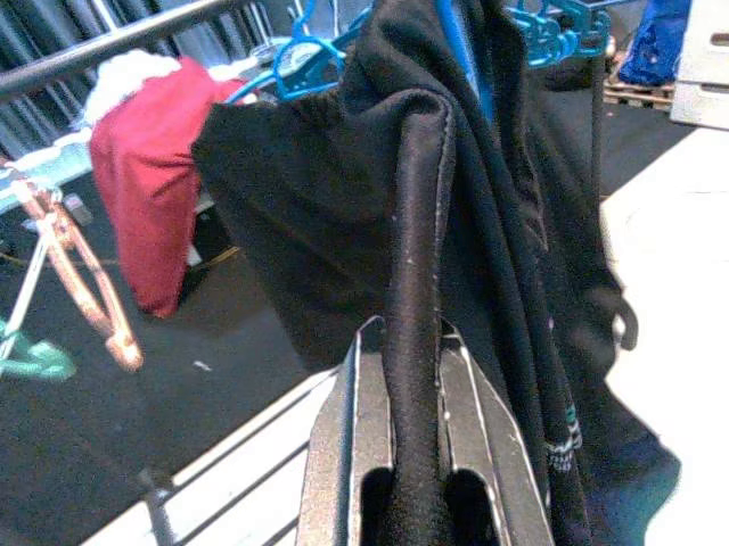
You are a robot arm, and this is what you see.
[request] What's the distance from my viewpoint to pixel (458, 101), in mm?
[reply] 118 mm
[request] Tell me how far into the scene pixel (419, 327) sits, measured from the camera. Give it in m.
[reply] 0.080 m
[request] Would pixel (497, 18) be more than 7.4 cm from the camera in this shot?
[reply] Yes
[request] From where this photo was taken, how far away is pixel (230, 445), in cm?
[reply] 99.2 cm
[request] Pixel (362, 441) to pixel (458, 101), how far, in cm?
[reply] 8.8 cm
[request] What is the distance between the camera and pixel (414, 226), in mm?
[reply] 88 mm
